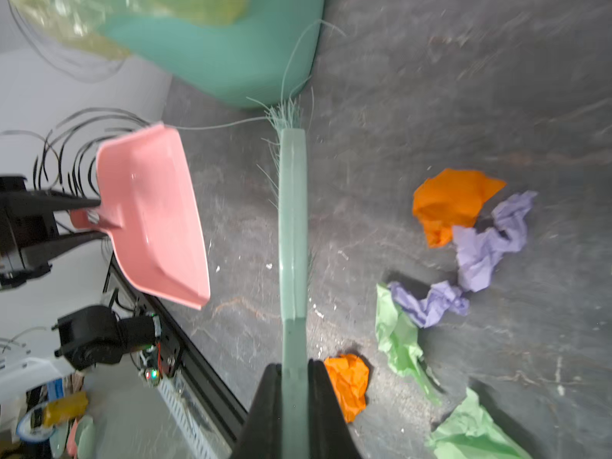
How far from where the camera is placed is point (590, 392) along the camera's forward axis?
190 mm

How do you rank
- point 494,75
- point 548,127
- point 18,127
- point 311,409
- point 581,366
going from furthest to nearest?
point 18,127
point 494,75
point 548,127
point 581,366
point 311,409

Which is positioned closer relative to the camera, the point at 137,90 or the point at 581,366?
the point at 581,366

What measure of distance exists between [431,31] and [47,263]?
46.5 centimetres

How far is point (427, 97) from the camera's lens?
0.271 m

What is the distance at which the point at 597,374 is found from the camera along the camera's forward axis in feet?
0.620

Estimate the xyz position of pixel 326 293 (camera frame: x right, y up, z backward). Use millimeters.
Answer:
(24, -72, -311)

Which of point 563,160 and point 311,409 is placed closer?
point 311,409

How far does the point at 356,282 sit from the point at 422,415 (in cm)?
12.6

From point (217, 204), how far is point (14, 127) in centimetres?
45.7

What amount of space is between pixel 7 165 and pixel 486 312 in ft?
2.742

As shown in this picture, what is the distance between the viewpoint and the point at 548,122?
8.55 inches

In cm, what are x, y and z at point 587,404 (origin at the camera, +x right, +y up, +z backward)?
(19.4, -11.3, -19.0)

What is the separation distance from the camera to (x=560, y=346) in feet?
0.657

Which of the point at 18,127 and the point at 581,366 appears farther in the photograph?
the point at 18,127

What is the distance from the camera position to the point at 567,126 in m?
0.211

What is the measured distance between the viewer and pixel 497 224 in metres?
0.226

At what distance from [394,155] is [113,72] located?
0.672m

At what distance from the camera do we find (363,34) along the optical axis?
32.1 cm

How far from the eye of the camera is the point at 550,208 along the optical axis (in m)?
0.212

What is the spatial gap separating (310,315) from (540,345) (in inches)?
8.18

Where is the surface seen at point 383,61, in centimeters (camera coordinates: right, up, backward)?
(8.8, 18.2, -30.3)

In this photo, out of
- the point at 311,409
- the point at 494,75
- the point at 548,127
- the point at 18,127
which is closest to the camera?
the point at 311,409
